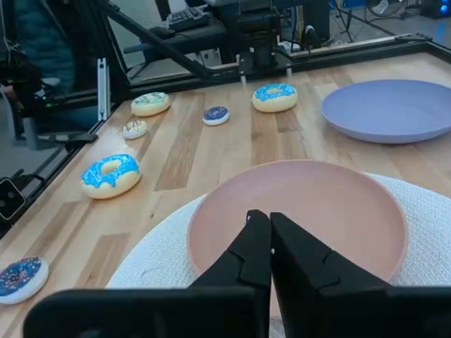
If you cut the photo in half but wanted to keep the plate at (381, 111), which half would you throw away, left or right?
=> Left
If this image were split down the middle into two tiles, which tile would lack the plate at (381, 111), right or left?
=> Left
